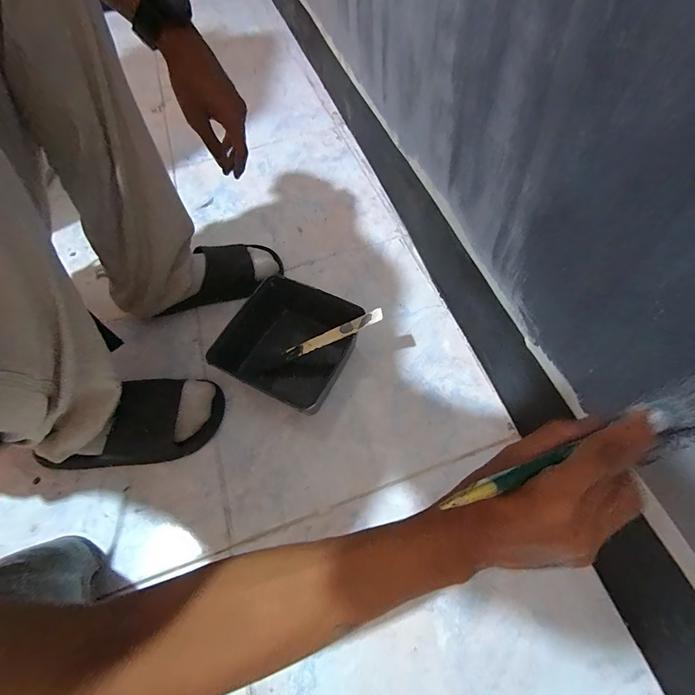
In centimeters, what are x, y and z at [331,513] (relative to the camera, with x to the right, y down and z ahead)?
(-2.0, 20.1, 40.7)

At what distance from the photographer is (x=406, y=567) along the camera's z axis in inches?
9.38

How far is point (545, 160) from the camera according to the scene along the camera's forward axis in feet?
0.95

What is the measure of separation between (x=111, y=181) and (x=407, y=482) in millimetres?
513

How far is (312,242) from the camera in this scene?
628 millimetres

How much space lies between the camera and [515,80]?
0.954ft

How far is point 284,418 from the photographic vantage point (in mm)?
474

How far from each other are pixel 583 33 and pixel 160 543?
60.9cm

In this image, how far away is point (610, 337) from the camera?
11.83 inches

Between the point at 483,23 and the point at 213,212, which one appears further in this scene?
the point at 213,212

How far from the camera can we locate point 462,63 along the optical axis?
353 millimetres

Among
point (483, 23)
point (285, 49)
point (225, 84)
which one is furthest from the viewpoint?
point (285, 49)

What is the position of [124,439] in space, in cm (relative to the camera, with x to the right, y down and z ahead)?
(-28.7, 11.8, 43.4)

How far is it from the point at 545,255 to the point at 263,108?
849 mm

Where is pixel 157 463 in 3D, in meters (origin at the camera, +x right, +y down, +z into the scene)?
(-0.252, 0.154, 0.447)

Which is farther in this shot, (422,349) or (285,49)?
(285,49)

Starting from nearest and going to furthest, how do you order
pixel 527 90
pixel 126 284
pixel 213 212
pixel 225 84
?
pixel 527 90, pixel 225 84, pixel 126 284, pixel 213 212

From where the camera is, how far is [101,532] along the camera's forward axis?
41.4cm

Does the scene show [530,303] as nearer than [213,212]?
Yes

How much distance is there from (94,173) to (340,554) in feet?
1.54

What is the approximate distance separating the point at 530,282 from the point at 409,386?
20.9 cm

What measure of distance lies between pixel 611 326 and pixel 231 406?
45.0 cm

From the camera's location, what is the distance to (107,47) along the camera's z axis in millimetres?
341
